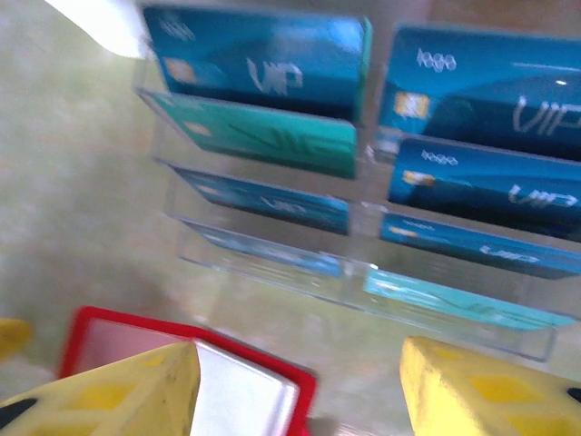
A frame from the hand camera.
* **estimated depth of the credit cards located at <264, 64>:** 0.13 m
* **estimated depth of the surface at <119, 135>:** 0.26 m
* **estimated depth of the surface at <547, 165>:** 0.11 m
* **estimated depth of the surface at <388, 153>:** 0.14 m
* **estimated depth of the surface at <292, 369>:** 0.22 m
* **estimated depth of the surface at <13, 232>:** 0.28 m
